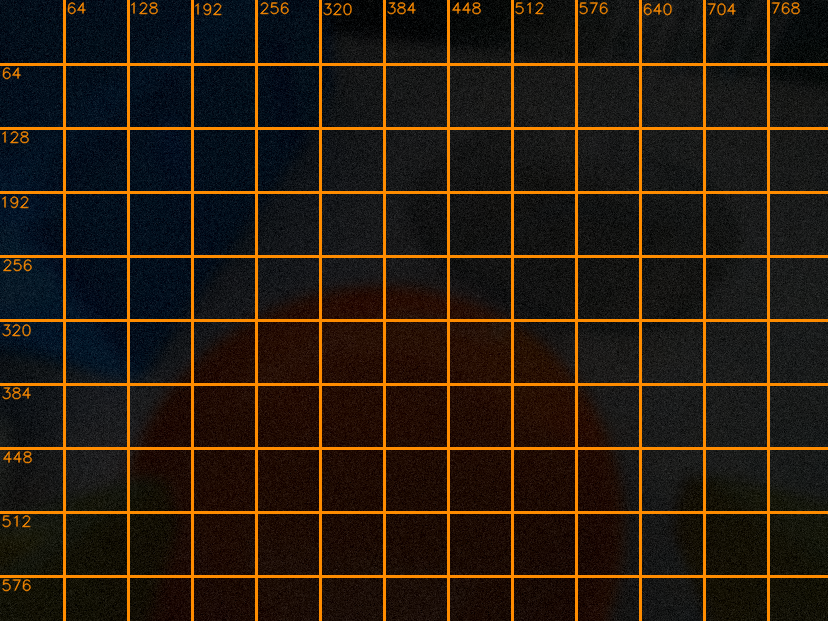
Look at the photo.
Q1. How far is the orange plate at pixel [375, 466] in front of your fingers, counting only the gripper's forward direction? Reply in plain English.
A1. The fingertips would draw even with the orange plate at pixel [375, 466] after a forward move of 6.3 cm.

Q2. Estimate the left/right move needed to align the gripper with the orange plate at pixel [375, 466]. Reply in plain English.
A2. The TCP must translate sideways to align with the orange plate at pixel [375, 466], by 1.5 cm left.

